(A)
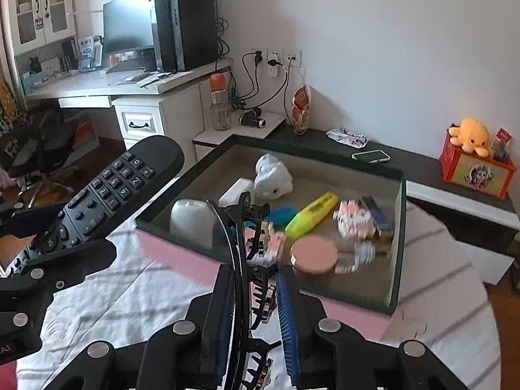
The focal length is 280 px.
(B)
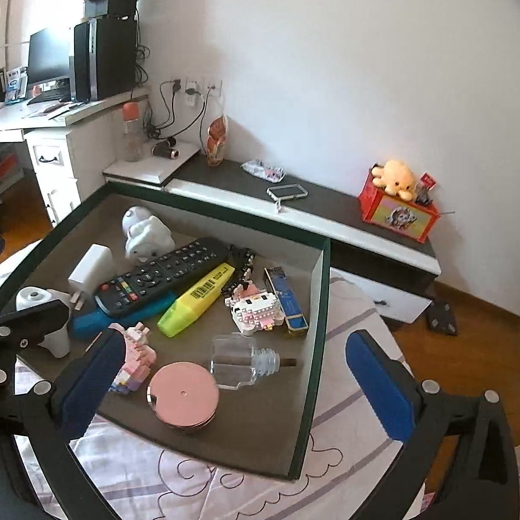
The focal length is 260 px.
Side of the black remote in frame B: left.
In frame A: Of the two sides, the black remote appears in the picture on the left.
